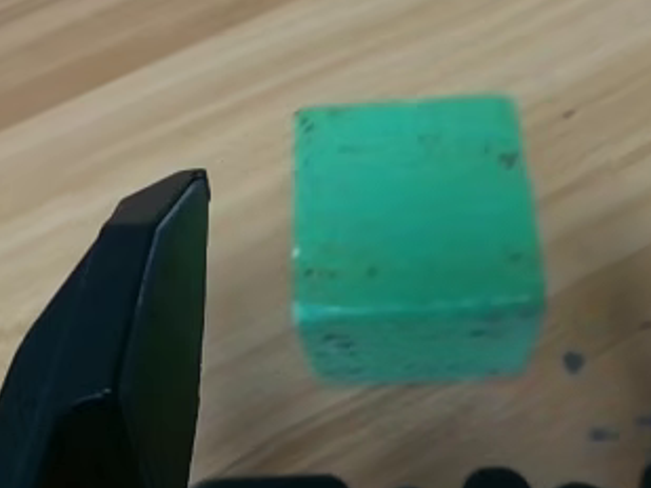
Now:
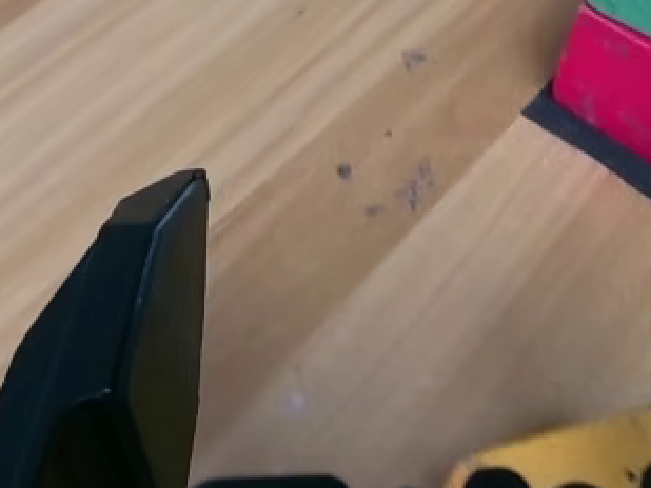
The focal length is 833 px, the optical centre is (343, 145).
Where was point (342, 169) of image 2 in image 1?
[573, 355]
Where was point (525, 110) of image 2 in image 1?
out of view
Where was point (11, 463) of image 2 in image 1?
on the gripper
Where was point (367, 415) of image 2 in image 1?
out of view
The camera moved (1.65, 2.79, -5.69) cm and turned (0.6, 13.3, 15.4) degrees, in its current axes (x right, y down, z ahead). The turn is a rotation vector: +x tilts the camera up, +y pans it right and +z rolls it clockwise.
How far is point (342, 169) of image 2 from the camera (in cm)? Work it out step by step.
Match in image 1: (573, 355)
Lens distortion: small
Corrected for the turn = (573, 355) rotated by (-0.6, -13.3, -15.4) degrees = (423, 314)
Parallax in y = 314 - 169 = 145 px
Pixels from centre = 314 - 145 = 169 px
Depth = (focal length * move down - pixels from centre * move ahead) / parallax = (833 * 2.79 - 169 * (-5.69)) / 145 = (2324.07 - (-961.61)) / 145 = 3285.68 / 145 = 22.7 cm
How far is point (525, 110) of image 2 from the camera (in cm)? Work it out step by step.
Match in image 1: out of view, so can't triangulate
Estimated depth: about 23.3 cm
